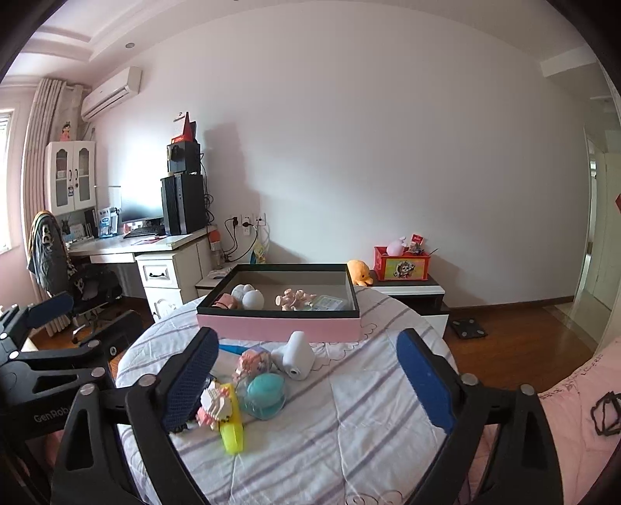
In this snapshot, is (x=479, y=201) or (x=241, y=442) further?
(x=479, y=201)

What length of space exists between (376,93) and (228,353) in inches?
66.15

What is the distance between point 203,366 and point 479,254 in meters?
1.965

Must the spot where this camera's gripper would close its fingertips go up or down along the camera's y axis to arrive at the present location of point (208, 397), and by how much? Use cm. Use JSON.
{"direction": "down", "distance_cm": 10.6}

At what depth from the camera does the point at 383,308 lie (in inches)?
18.56

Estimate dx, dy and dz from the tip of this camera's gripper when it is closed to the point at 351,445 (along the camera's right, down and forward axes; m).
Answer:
(0.046, 0.150, 0.065)

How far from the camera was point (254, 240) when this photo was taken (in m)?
1.595

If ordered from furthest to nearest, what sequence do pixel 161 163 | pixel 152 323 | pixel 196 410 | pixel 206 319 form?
1. pixel 152 323
2. pixel 161 163
3. pixel 206 319
4. pixel 196 410

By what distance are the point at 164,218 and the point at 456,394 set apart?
1.547 meters

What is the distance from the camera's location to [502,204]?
134.6cm

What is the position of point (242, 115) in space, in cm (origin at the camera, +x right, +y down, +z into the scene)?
(-42.9, -102.6, 136.1)

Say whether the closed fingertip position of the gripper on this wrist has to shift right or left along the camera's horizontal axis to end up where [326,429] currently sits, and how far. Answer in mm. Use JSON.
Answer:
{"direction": "right", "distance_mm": 22}

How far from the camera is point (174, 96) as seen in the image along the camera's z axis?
1.326 m

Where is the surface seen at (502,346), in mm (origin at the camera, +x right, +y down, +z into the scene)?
(1381, 564, 1181)

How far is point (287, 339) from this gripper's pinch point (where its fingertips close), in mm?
272

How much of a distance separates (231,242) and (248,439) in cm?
152.2

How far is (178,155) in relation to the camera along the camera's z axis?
3.947 feet

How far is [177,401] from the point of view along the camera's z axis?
6.6 centimetres

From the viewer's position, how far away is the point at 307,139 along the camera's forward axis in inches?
54.61

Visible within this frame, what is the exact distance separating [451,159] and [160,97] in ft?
7.574

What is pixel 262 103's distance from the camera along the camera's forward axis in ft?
4.356

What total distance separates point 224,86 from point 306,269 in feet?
5.229

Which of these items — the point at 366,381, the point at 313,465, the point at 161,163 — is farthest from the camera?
the point at 161,163

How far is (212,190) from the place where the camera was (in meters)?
1.534

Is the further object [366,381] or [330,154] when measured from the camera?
[330,154]

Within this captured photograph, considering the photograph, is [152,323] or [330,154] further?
[152,323]

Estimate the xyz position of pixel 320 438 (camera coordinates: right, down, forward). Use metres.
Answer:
(0.016, 0.184, 0.207)
